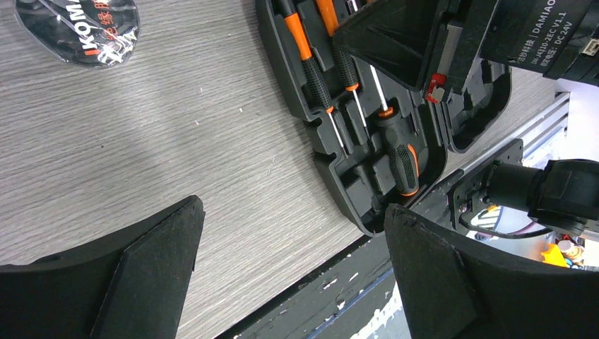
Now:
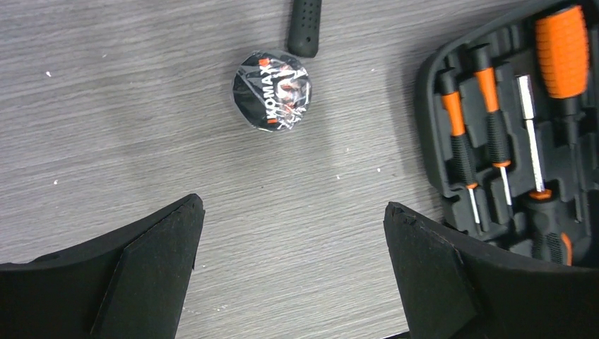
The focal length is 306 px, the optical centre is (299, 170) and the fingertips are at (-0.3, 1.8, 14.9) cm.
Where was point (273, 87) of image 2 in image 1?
[81, 6]
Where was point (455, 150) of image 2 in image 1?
[308, 74]
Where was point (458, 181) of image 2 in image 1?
[316, 105]
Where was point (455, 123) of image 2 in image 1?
[302, 46]
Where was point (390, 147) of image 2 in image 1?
[248, 84]
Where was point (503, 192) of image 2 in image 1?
[358, 114]
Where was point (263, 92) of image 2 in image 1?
[69, 12]
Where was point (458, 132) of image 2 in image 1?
[306, 56]
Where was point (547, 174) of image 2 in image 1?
[388, 93]
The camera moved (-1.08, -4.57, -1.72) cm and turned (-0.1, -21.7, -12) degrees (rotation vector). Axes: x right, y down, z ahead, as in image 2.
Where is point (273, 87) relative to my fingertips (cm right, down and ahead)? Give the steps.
In image 1: (81, 6)
Lens distortion: small
With the camera's turn undone = (81, 6) rotated by (0.1, 21.7, 12) degrees = (254, 5)
Parallax in y = 5 - 87 = -82 px
Pixels from centre = 5 - 170 = -165 px
Depth = (focal length * move down - pixels from centre * move ahead) / parallax = (306 * (-4.57) - (-165) * (-1.72)) / (-82) = (-1398.42 - 283.8) / (-82) = -1682.22 / (-82) = 20.5 cm
Right of the camera = (x - centre x) * depth / focal length = (273 - 299) * 20.5 / 306 = -1.7 cm
Down from the camera = (y - centre y) * depth / focal length = (87 - 170) * 20.5 / 306 = -5.6 cm
From the fingertips = (right, down, depth) - fingertips = (-1.7, -5.6, 20.5) - (-0.3, 1.8, 14.9) = (-1.4, -7.4, 5.6) cm
Is that point where the fingertips would close? no
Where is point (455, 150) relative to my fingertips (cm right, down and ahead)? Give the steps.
In image 1: (308, 74)
Lens distortion: small
With the camera's turn undone = (308, 74) rotated by (0.1, 21.7, 12) degrees = (454, 81)
Parallax in y = 81 - 150 = -69 px
Pixels from centre = 81 - 170 = -89 px
Depth = (focal length * move down - pixels from centre * move ahead) / parallax = (306 * (-4.57) - (-89) * (-1.72)) / (-69) = (-1398.42 - 153.08) / (-69) = -1551.5 / (-69) = 22.5 cm
Right of the camera = (x - centre x) * depth / focal length = (455 - 299) * 22.5 / 306 = 11.5 cm
Down from the camera = (y - centre y) * depth / focal length = (150 - 170) * 22.5 / 306 = -1.5 cm
From the fingertips = (right, down, depth) - fingertips = (11.5, -1.5, 22.5) - (-0.3, 1.8, 14.9) = (11.8, -3.3, 7.6) cm
Is that point where the fingertips would close? no
